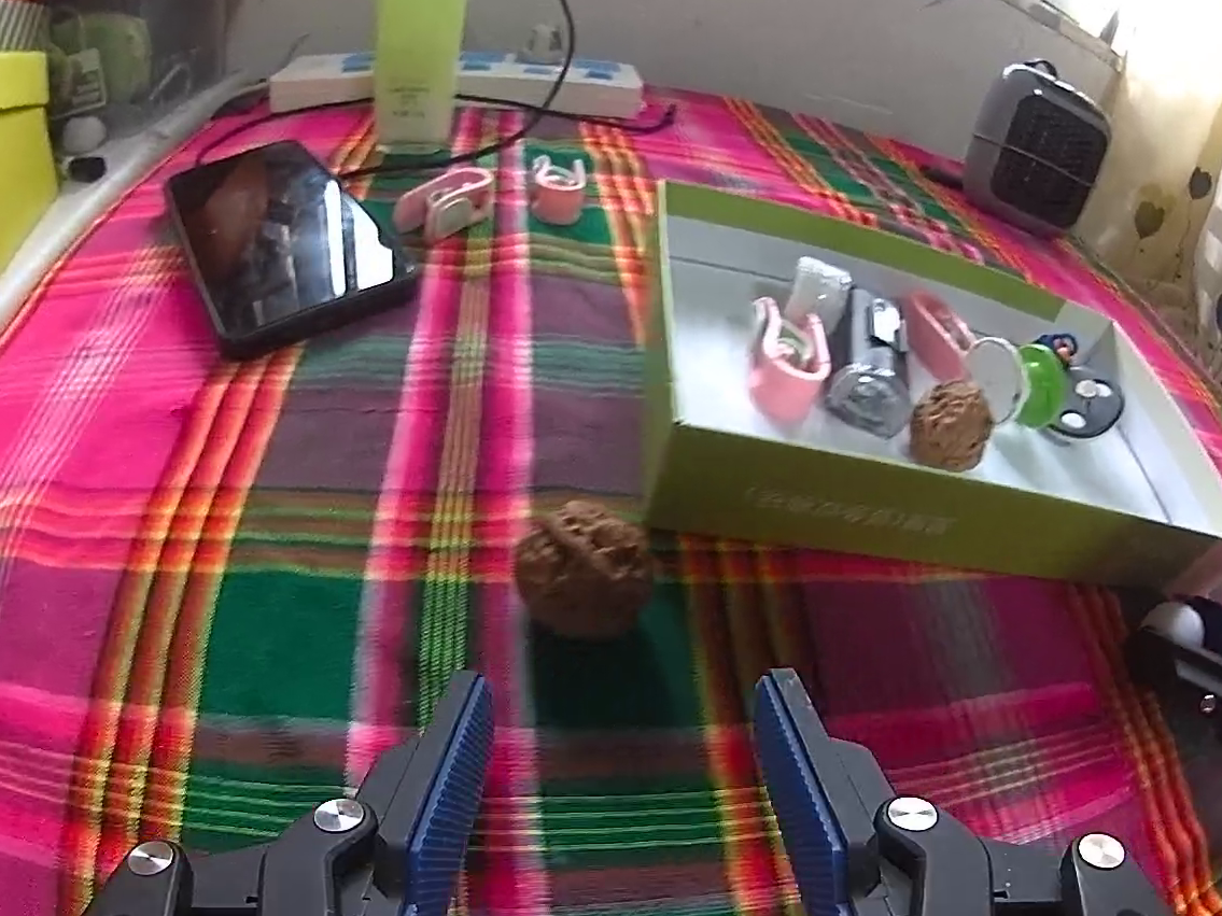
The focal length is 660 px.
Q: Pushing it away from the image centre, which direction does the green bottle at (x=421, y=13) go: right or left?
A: left
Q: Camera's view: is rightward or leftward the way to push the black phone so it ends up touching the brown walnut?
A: rightward
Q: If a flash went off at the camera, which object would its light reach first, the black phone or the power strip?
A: the black phone
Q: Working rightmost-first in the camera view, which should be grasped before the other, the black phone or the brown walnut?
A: the brown walnut
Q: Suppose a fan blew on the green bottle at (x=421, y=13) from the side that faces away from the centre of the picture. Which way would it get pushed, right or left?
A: right
